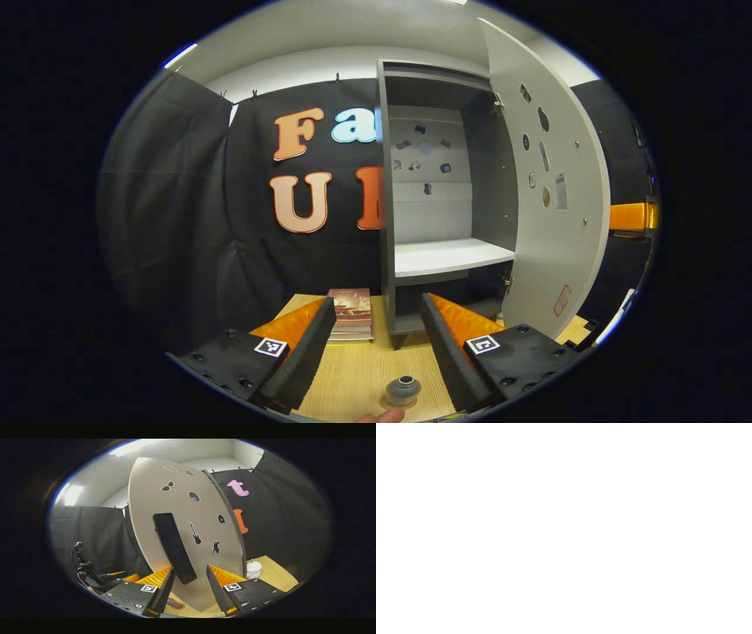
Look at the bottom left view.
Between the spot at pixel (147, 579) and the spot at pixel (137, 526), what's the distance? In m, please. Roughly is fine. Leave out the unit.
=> 0.09
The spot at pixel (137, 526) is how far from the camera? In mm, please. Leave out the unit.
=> 131
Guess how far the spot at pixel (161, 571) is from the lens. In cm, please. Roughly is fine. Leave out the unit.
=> 12
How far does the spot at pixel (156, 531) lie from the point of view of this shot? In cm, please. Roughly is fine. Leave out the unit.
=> 15
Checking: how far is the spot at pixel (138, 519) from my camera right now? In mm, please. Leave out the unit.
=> 135
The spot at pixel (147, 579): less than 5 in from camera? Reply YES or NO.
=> YES
